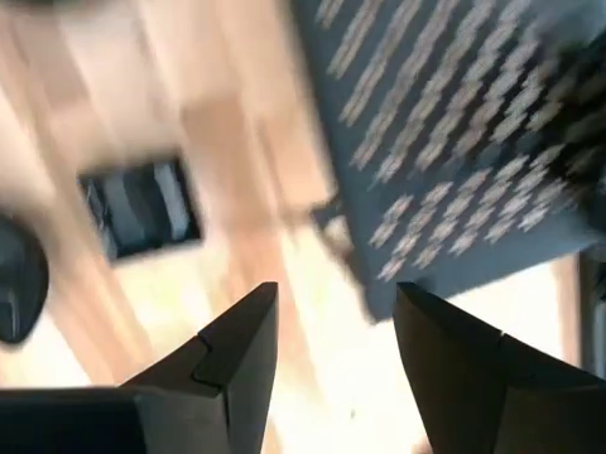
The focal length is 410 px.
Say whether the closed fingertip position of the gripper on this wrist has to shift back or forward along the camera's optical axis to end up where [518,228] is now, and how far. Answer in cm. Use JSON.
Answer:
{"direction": "forward", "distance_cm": 4.1}

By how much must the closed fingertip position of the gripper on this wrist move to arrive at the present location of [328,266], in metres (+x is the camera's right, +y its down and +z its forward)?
(0.009, 0.011, 0.194)

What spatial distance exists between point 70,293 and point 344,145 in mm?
229

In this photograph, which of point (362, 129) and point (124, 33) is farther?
point (124, 33)

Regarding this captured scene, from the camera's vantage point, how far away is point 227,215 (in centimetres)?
27.5

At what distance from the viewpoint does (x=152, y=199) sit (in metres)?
0.253

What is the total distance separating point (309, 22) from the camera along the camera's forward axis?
119 millimetres

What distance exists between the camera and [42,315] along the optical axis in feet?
0.890

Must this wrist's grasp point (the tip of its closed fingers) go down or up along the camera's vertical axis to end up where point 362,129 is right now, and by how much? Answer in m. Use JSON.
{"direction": "up", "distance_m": 0.049}

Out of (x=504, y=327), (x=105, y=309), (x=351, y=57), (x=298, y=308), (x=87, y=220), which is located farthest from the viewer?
(x=504, y=327)

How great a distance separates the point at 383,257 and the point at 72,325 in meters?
0.235

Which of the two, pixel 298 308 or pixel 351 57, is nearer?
pixel 351 57

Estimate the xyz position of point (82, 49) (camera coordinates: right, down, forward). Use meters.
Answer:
(-0.124, -0.100, 0.228)

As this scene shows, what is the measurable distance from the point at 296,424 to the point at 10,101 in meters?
0.309

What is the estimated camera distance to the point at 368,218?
0.140 m

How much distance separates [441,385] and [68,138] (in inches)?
9.69

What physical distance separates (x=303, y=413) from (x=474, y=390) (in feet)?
1.006

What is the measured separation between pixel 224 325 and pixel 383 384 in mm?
308

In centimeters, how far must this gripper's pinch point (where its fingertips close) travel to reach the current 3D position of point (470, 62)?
8.5

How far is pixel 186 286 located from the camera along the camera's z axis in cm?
28.6

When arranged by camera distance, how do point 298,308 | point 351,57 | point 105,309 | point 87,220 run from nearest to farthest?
point 351,57 → point 87,220 → point 105,309 → point 298,308

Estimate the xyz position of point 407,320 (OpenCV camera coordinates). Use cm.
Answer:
(2.4, 2.2, 9.4)

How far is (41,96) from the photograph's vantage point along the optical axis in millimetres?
231

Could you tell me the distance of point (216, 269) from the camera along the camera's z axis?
0.938 feet

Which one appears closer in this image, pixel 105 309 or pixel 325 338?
pixel 105 309

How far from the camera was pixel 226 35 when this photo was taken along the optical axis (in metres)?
0.241

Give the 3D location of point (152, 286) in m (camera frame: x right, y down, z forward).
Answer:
(-0.104, 0.041, 0.281)
